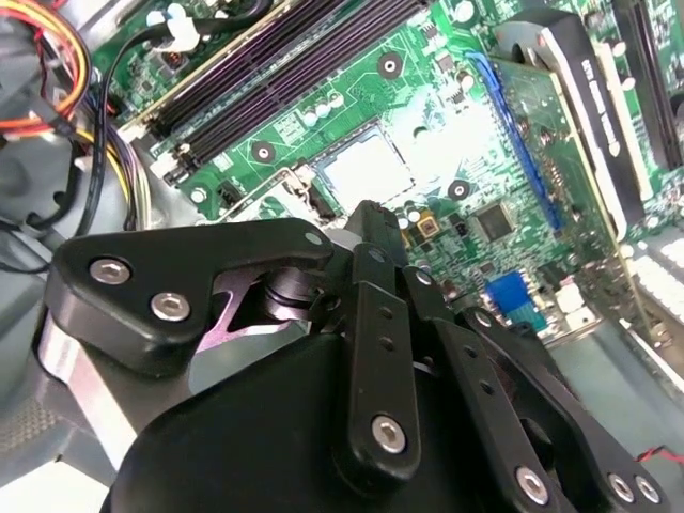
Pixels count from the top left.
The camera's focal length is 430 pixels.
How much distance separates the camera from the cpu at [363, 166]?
21.9cm
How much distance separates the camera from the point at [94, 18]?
19.2cm
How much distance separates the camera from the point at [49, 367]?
7.7cm
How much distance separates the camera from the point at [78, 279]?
6.7cm
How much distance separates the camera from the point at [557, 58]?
13.3cm
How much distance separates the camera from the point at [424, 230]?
23.7cm
